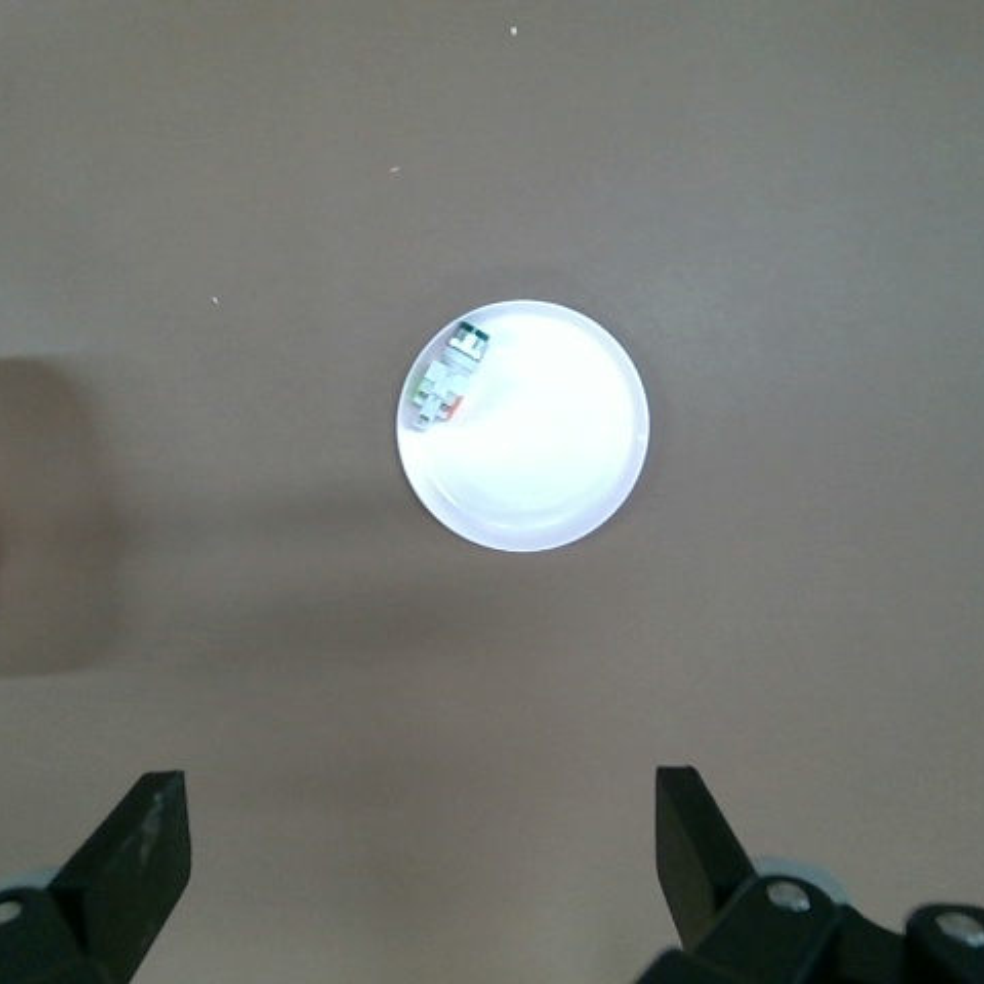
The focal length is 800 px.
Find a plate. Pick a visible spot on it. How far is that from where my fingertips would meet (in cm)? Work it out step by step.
Where the fingertips would meet: pixel (422, 784), depth ≈ 16.4 cm
Plate: pixel (536, 462), depth ≈ 60.1 cm
Ahead = object depth - fingertip depth = 60.1 - 16.4 = 43.7 cm
Right of the fingertips ≈ 5.7 cm
Down from the fingertips ≈ -8.5 cm
Total distance = √(ahead² + right² + down²) = √(43.7² + 5.7² + (-8.5)²) = 44.9 cm
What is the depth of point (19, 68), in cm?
59.2
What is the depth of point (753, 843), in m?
0.63
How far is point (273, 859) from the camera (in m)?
0.66
